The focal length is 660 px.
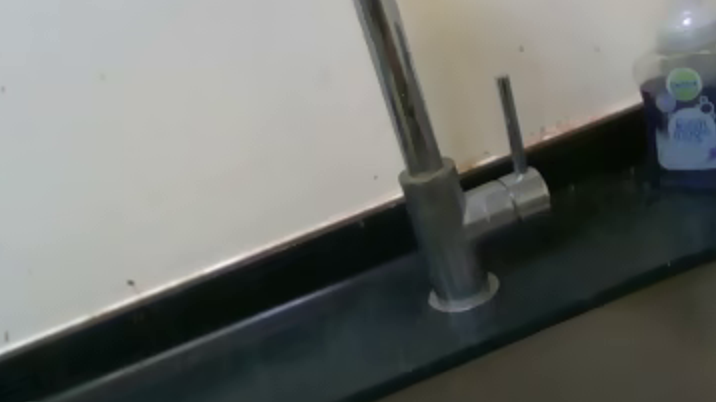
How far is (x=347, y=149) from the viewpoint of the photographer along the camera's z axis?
1.666 ft

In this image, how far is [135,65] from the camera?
464 mm

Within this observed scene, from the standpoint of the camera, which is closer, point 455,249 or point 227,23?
point 455,249

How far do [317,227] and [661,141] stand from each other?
0.272 m

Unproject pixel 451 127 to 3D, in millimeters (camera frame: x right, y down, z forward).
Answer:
(74, -59, 522)

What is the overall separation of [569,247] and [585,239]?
13 millimetres

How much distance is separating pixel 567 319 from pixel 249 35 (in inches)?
11.46

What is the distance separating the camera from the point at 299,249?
1.673ft

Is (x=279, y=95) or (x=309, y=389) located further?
(x=279, y=95)

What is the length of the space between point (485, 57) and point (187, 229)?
26.5 cm

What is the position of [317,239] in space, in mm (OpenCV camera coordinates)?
(-31, 30, 511)

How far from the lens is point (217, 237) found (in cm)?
50.8

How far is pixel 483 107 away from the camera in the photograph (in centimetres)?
52.4

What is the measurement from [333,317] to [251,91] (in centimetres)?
17.7

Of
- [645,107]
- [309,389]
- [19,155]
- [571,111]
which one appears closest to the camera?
[309,389]

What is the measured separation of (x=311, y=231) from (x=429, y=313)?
0.122 m

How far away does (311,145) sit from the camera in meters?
0.502

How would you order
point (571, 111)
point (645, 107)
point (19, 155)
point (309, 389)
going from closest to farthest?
point (309, 389), point (19, 155), point (645, 107), point (571, 111)

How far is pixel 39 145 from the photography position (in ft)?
1.533

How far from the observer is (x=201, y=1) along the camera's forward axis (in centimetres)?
46.0

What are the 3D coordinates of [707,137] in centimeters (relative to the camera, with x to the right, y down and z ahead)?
(25.2, -4.6, 46.6)

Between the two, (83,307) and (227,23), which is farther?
(83,307)

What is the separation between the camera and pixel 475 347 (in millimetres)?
402
